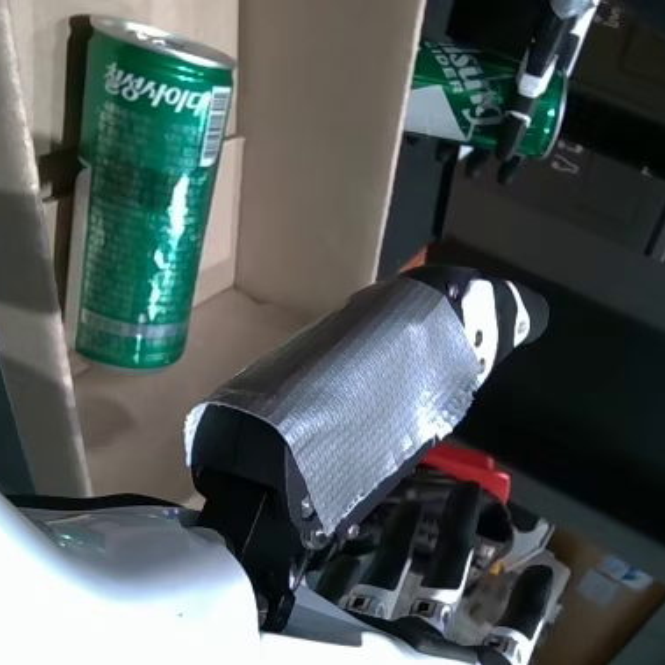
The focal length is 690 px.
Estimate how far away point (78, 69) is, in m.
0.25
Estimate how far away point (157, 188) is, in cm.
25.2
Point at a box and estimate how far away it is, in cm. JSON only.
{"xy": [613, 597], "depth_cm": 395.2}
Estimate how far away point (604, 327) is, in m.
2.64
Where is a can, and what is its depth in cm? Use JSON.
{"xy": [157, 86], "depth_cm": 23.2}
